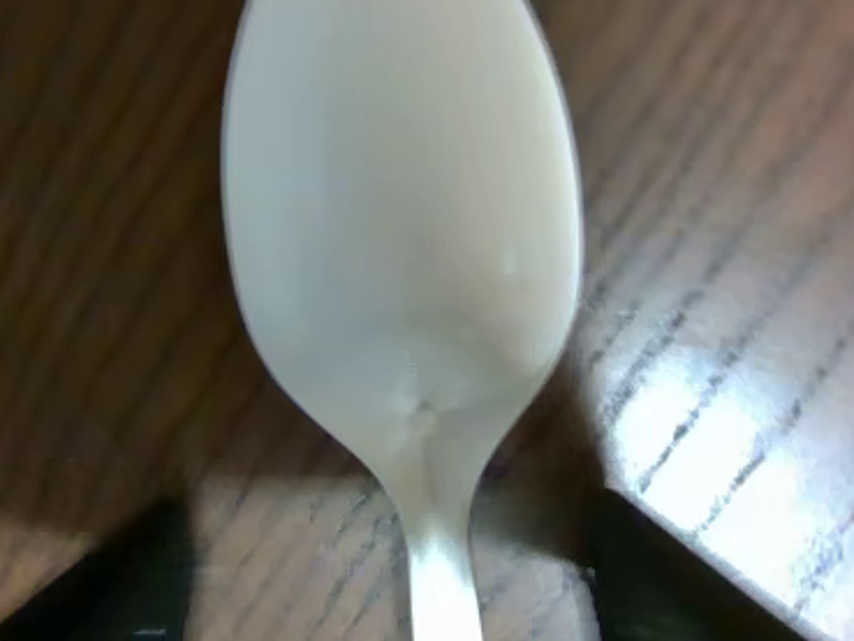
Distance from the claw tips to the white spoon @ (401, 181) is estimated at 4.8 centimeters.
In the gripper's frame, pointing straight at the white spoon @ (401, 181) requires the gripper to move up.
